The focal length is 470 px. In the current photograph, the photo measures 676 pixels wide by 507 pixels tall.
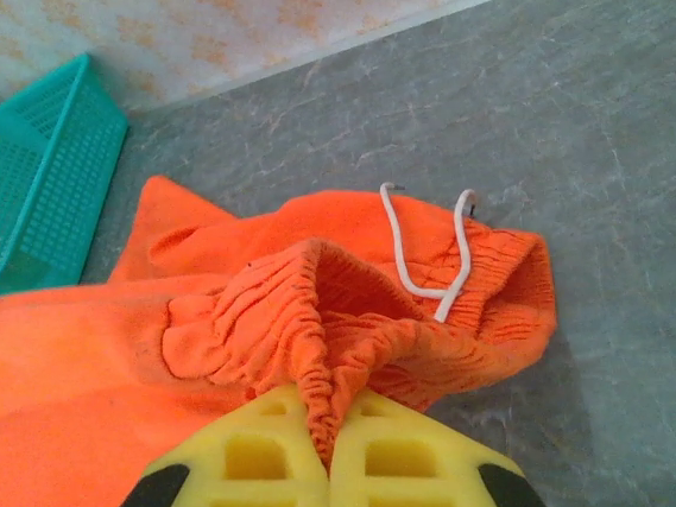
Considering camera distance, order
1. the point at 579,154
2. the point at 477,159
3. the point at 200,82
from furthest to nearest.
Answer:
1. the point at 200,82
2. the point at 477,159
3. the point at 579,154

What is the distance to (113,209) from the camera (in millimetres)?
619

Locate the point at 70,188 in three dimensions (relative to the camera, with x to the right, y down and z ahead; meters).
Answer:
(-0.335, -0.082, 0.570)

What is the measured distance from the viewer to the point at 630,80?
32.9 centimetres

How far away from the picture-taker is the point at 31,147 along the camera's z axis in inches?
29.67

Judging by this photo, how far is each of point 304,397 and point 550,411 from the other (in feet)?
0.80

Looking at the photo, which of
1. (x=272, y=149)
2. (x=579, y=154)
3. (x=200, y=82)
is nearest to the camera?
(x=579, y=154)

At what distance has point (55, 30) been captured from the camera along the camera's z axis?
1.952 feet

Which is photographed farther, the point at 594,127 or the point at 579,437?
the point at 594,127

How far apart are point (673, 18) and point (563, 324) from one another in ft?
0.79

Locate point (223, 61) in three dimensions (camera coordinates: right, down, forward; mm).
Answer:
(-151, -254, 601)

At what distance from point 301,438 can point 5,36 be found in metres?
0.78

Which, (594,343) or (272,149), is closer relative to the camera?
(594,343)

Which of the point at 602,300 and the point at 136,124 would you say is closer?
the point at 602,300

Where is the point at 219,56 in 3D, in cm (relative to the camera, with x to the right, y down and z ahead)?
(-15.6, -25.9, 59.6)

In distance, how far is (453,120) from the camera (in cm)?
39.4

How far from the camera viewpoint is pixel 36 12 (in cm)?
57.2

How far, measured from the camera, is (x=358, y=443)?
70 mm

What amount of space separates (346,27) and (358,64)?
68 millimetres

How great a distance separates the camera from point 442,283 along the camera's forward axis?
29.9 cm

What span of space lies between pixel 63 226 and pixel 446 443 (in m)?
0.60

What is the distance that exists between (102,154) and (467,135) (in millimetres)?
498

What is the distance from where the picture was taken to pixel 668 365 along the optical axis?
0.836 ft
